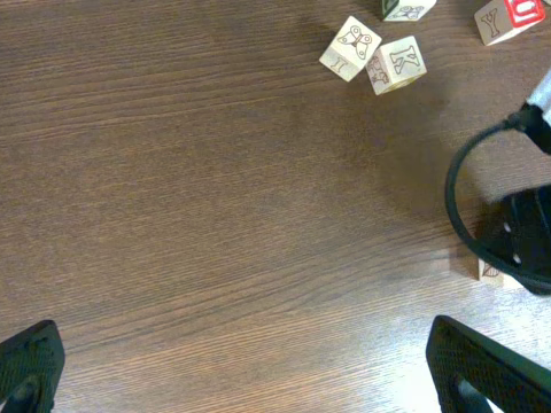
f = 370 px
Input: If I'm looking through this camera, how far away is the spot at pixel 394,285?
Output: 12 inches
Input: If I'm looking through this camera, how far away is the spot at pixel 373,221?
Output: 12 inches
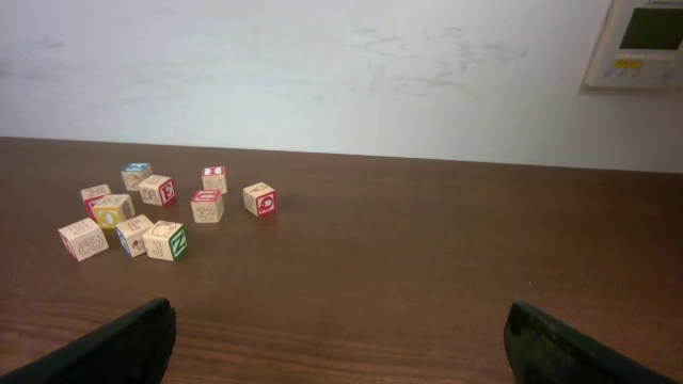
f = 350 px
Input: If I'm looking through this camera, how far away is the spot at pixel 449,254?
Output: 16 inches
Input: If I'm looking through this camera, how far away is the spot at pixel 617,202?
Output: 20 inches
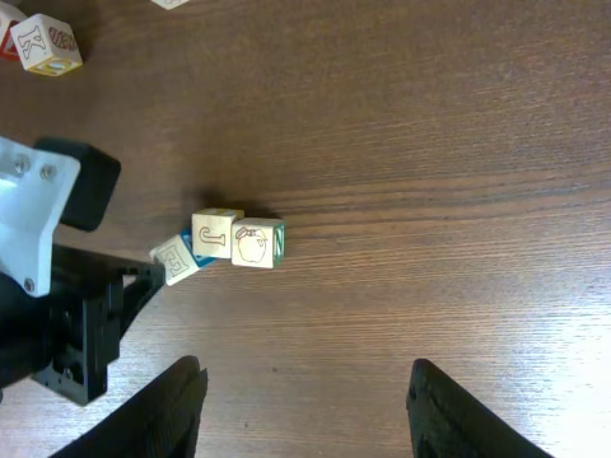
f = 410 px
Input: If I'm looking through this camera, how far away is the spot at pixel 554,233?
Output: 11 inches
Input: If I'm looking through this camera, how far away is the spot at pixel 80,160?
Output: 8 inches
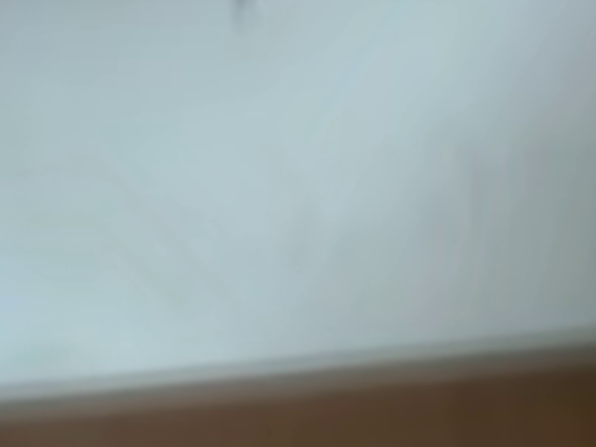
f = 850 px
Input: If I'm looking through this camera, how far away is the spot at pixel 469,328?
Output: 28 inches
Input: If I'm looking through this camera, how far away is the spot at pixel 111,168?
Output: 24 inches
